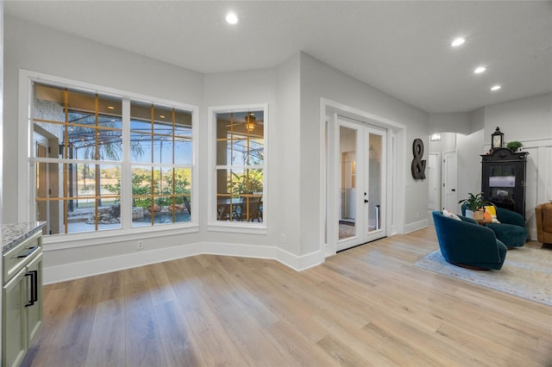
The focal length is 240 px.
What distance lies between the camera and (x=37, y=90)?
272 centimetres

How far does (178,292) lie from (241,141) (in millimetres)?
2248

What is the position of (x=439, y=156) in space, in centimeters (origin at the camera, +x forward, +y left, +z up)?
(689, -478, 79)

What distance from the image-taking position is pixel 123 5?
92.2 inches

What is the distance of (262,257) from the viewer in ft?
11.5

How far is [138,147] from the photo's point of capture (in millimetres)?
3332

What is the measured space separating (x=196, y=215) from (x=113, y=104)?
1897mm

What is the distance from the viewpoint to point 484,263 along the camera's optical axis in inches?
117

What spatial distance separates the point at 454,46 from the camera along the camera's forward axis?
297 centimetres

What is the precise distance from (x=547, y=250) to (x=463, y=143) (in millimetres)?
3129

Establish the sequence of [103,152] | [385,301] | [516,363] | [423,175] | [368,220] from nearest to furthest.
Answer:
1. [516,363]
2. [385,301]
3. [103,152]
4. [368,220]
5. [423,175]

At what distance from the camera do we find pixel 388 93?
4.52 meters

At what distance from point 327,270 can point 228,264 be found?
4.42ft

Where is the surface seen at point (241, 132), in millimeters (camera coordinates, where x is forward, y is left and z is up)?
(3732, 539, 813)

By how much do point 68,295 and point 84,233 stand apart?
0.76 metres

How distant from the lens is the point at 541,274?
9.69 feet

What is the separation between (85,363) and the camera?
1.61 metres

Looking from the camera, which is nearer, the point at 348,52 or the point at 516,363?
the point at 516,363

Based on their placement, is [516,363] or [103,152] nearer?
[516,363]

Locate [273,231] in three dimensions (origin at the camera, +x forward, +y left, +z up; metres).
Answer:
(3.50, 0.03, -0.71)

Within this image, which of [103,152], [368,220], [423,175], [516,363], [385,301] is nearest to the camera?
[516,363]

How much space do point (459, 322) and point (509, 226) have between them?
2970mm

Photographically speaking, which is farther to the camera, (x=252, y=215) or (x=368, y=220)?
(x=368, y=220)
